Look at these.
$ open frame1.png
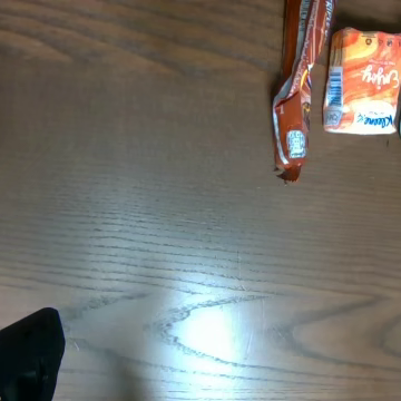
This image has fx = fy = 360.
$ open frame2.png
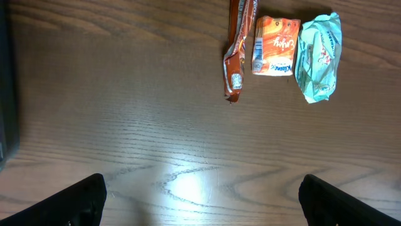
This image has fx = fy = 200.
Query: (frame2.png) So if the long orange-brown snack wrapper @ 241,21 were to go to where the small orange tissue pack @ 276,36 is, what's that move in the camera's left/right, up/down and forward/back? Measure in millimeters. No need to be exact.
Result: 47 mm right, then 15 mm down, then 11 mm forward
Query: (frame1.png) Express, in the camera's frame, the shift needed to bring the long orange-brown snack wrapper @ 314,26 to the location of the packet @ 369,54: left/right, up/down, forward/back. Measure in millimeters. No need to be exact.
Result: 42 mm right, then 13 mm down, then 14 mm forward
